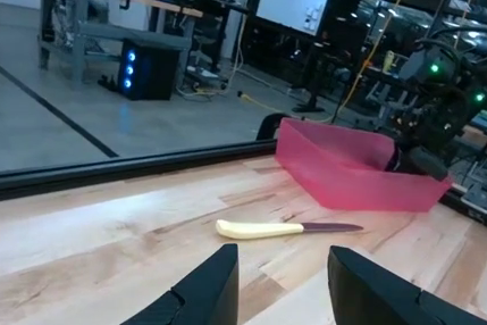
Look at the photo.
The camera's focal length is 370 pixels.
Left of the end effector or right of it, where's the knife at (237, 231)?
left
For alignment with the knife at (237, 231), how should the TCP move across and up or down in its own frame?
left: 2.4 cm, then down: 10.7 cm
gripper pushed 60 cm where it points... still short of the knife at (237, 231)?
no
